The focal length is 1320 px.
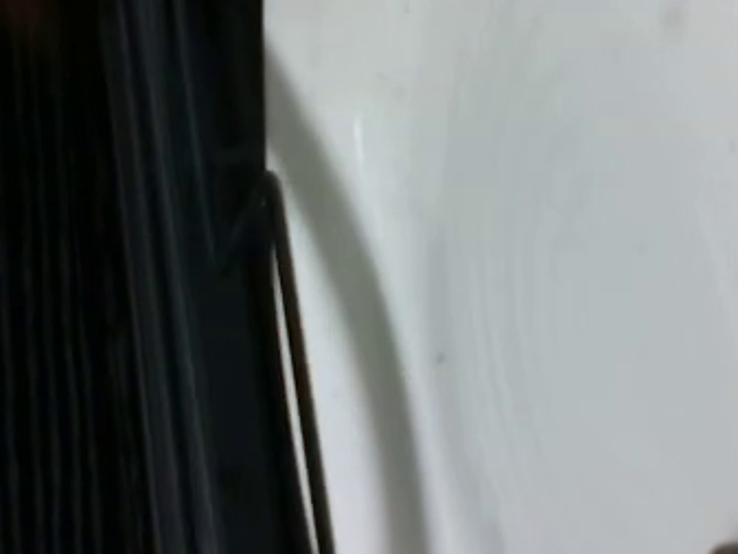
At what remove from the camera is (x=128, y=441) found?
30.3 centimetres

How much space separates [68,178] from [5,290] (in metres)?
0.031

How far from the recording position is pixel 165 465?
29.9 cm

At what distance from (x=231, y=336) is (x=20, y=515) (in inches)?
2.44

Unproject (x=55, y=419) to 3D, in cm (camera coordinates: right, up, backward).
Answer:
(-7.1, -3.2, -30.1)

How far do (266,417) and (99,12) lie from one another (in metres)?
0.111

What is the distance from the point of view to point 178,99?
0.299 m

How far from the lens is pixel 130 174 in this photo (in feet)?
1.040

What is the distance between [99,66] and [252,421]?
0.323 feet

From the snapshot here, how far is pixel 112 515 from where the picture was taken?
0.980 ft

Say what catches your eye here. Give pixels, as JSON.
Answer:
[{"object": "plate", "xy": [638, 171]}]

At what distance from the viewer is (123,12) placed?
0.320 metres

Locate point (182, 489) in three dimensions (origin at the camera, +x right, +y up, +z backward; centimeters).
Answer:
(-4.1, -4.7, -29.3)

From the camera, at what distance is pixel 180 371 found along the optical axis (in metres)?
0.292

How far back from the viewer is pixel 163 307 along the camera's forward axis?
301mm
